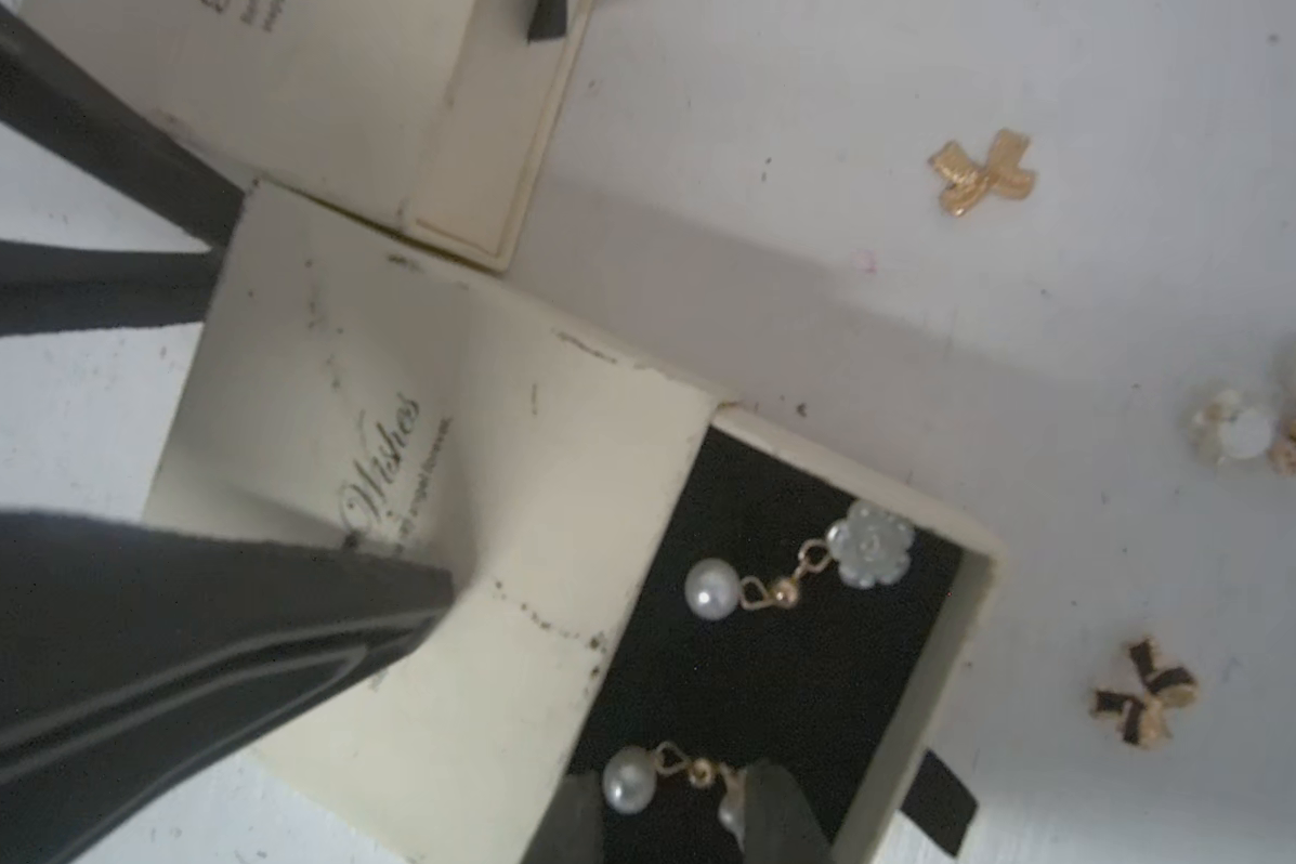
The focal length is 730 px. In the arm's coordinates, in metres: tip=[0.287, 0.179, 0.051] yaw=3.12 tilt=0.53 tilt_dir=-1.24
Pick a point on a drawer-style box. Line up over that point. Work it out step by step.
Drawer-style box: pixel (433, 414)
Going straight down, the gripper lands at: (668, 693)
Error right in the image: about -0.030 m
Error up in the image: about 0.046 m
Image right, in the arm's axes = (cos(yaw), sin(yaw)) = (cos(3.12), sin(3.12)) = (-1.000, 0.022)
Image up, in the arm's axes = (-sin(yaw), cos(yaw)) = (-0.022, -1.000)
Move = error right * image right + error up * image up = -0.030 * (-1.000, 0.022) + 0.046 * (-0.022, -1.000) = (0.029, -0.047) m
Goal = tip + move = (0.287, 0.179) + (0.029, -0.047) = (0.316, 0.132) m
Distance to move = sqrt(0.029^2 + (-0.047)^2) = 0.055 m
Already lined up (within 0.02 m)? 0.055 >= 0.02, so no
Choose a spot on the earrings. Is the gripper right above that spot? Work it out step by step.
Earrings: pixel (709, 587)
Going straight down, the gripper lands at: (668, 693)
Error right in the image: about 0.008 m
Error up in the image: about 0.018 m
Image right, in the arm's axes = (cos(yaw), sin(yaw)) = (cos(3.12), sin(3.12)) = (-1.000, 0.022)
Image up, in the arm's axes = (-sin(yaw), cos(yaw)) = (-0.022, -1.000)
Move = error right * image right + error up * image up = 0.008 * (-1.000, 0.022) + 0.018 * (-0.022, -1.000) = (-0.008, -0.018) m
Goal = tip + move = (0.287, 0.179) + (-0.008, -0.018) = (0.279, 0.161) m
Distance to move = sqrt((-0.008)^2 + (-0.018)^2) = 0.01970 m
Lined up (within 0.02 m)? 0.01970 < 0.02, so yes
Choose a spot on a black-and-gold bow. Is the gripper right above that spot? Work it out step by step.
Black-and-gold bow: pixel (1156, 699)
Going straight down, the gripper lands at: (668, 693)
Error right in the image: about 0.080 m
Error up in the image: about 0.005 m
Image right, in the arm's axes = (cos(yaw), sin(yaw)) = (cos(3.12), sin(3.12)) = (-1.000, 0.022)
Image up, in the arm's axes = (-sin(yaw), cos(yaw)) = (-0.022, -1.000)
Move = error right * image right + error up * image up = 0.080 * (-1.000, 0.022) + 0.005 * (-0.022, -1.000) = (-0.080, -0.003) m
Goal = tip + move = (0.287, 0.179) + (-0.080, -0.003) = (0.207, 0.176) m
Distance to move = sqrt((-0.080)^2 + (-0.003)^2) = 0.080 m
Lined up (within 0.02 m)? 0.080 >= 0.02, so no
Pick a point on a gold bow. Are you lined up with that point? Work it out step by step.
Gold bow: pixel (985, 170)
Going straight down, the gripper lands at: (668, 693)
Error right in the image: about 0.053 m
Error up in the image: about 0.086 m
Image right, in the arm's axes = (cos(yaw), sin(yaw)) = (cos(3.12), sin(3.12)) = (-1.000, 0.022)
Image up, in the arm's axes = (-sin(yaw), cos(yaw)) = (-0.022, -1.000)
Move = error right * image right + error up * image up = 0.053 * (-1.000, 0.022) + 0.086 * (-0.022, -1.000) = (-0.055, -0.085) m
Goal = tip + move = (0.287, 0.179) + (-0.055, -0.085) = (0.232, 0.094) m
Distance to move = sqrt((-0.055)^2 + (-0.085)^2) = 0.101 m
Lined up (within 0.02 m)? 0.101 >= 0.02, so no
